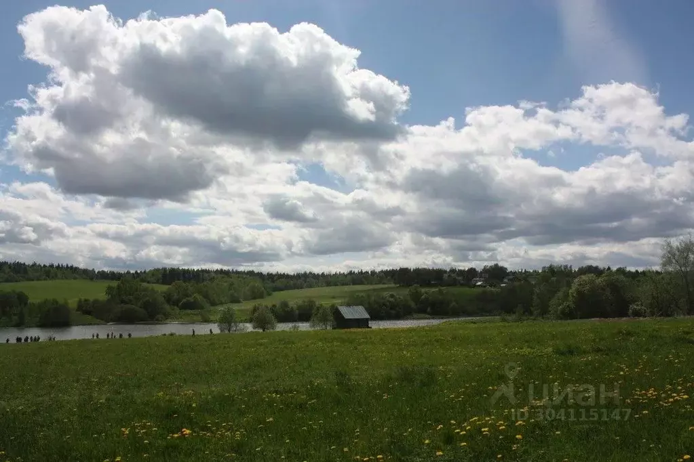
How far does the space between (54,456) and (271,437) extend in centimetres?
438

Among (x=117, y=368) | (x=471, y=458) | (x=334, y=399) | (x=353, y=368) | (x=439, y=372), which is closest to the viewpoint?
(x=471, y=458)

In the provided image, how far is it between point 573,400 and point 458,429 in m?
3.58

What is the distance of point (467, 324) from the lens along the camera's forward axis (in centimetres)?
6581

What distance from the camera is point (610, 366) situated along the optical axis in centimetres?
1684

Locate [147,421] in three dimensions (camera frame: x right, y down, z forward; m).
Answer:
(-5.01, 4.79, 13.36)

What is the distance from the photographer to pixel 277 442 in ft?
36.7

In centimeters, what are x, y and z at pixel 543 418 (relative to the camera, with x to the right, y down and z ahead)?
(402, 386, 1091)

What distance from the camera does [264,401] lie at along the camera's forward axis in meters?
15.5

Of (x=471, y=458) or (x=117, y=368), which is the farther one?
(x=117, y=368)

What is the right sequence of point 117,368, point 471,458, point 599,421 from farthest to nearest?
1. point 117,368
2. point 599,421
3. point 471,458

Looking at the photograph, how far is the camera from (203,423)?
1324 centimetres

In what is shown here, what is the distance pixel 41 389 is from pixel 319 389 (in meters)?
12.0

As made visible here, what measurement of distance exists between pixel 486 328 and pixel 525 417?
34057 mm

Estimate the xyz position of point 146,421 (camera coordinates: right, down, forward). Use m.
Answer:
(-5.07, 4.82, 13.48)

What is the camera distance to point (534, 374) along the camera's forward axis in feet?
54.1

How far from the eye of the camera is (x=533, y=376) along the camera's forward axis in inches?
630

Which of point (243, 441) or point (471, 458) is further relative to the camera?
point (243, 441)

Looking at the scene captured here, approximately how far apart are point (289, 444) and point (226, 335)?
43.2 meters

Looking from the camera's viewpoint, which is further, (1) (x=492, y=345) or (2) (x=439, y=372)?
(1) (x=492, y=345)

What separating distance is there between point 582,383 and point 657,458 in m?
6.32

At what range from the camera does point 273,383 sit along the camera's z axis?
19.9m

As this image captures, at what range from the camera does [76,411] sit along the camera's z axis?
15.2 meters
